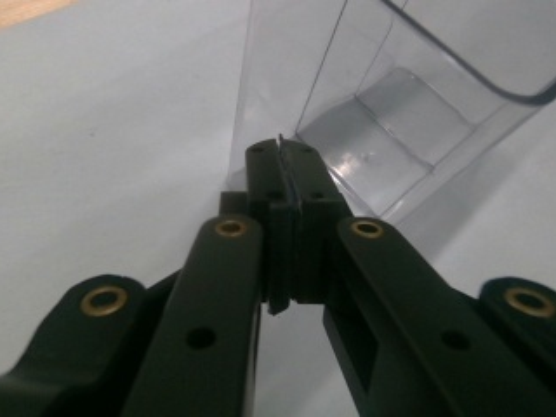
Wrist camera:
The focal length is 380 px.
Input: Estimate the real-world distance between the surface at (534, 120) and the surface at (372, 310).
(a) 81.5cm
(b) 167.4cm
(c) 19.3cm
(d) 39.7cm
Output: (c)
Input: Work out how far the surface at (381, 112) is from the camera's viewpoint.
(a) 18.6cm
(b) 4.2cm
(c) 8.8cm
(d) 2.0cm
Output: (a)
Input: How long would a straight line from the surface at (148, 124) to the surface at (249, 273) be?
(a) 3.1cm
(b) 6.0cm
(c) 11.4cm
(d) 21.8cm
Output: (c)
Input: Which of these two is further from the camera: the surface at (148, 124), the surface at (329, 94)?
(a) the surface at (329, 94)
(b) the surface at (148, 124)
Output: (a)
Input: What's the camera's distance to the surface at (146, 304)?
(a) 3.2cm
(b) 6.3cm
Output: (b)
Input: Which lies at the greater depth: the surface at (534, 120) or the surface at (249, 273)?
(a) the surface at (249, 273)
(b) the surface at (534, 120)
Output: (b)
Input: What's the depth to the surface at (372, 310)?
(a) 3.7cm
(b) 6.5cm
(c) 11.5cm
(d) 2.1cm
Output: (b)
